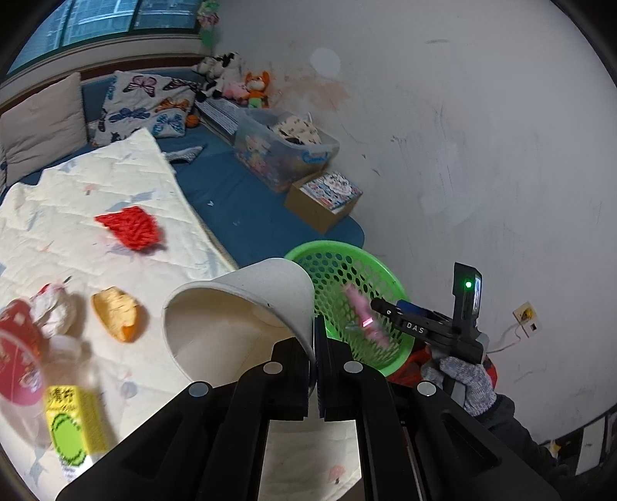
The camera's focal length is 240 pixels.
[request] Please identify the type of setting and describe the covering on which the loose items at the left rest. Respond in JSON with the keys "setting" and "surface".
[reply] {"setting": "indoor room in a home", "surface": "white cloth with a scattered pattern"}
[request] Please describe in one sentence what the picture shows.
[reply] A black gripper holds a white, cup-like object above a patterned white cloth with assorted items on it, while a green basket, a blue bench with cushions, and a storage bin with stuffed toys nearby appear beyond it.
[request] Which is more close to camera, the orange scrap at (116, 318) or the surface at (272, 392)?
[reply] the surface at (272, 392)
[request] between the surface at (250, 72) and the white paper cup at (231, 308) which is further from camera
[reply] the surface at (250, 72)
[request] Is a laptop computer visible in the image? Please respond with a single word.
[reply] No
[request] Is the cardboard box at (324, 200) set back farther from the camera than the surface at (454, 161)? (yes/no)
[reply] yes
